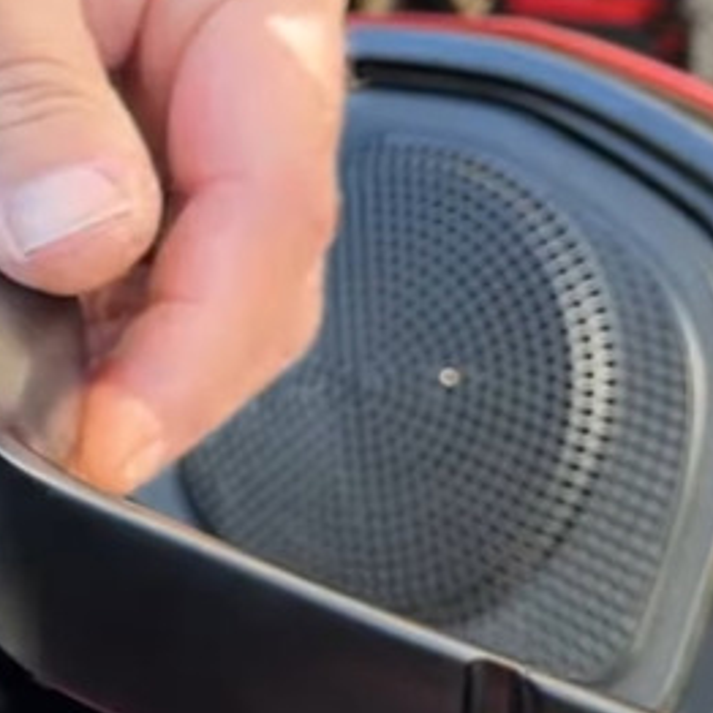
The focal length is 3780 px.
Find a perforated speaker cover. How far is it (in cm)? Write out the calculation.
Pixel: (502, 404)
Edge pixels: (436, 104), (567, 676)
Span in the image = √((567 − 436)² + (676 − 104)²) = 587 px
True span ≈ 11.6 cm
Depth = focal length × true span / span in the image = 3780 × 11.6 / 587 = 74.7 cm
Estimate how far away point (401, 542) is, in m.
0.741
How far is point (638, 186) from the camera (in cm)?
76.9
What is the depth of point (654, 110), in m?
0.786
